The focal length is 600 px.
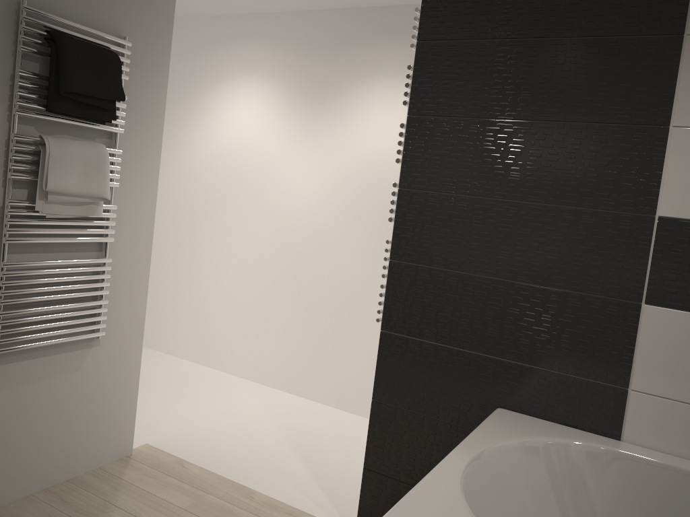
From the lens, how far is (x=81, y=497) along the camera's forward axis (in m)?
2.45

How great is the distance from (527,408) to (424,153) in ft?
3.24

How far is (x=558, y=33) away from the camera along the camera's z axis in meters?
2.01

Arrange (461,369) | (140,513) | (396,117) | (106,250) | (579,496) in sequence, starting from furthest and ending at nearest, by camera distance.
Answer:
(396,117) → (106,250) → (140,513) → (461,369) → (579,496)

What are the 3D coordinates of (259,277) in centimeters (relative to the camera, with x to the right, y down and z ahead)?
(-59, 26, 412)

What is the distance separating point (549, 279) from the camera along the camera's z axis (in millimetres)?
2030

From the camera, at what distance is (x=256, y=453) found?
3050 millimetres

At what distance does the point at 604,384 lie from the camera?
6.39 feet

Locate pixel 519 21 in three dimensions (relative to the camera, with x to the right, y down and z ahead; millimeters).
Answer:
(605, -755, 2075)

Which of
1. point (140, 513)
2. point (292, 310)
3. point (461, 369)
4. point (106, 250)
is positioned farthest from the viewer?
point (292, 310)

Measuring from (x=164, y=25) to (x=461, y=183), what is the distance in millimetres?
1535

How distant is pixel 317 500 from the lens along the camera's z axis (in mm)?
2657

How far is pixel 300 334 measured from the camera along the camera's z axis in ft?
13.0

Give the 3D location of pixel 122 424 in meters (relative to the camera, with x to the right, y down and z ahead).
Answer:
(-1.04, 0.87, 2.80)

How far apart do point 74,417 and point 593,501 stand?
2.05 metres

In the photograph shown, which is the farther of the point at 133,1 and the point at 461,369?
the point at 133,1

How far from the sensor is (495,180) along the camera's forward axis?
2117 millimetres

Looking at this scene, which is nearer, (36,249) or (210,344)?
(36,249)

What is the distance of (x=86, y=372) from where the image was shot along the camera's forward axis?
2579 mm

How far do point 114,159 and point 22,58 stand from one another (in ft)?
1.67

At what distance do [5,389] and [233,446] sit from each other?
1.21 meters

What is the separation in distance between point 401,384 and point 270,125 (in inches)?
91.6

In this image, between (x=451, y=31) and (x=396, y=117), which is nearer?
(x=451, y=31)
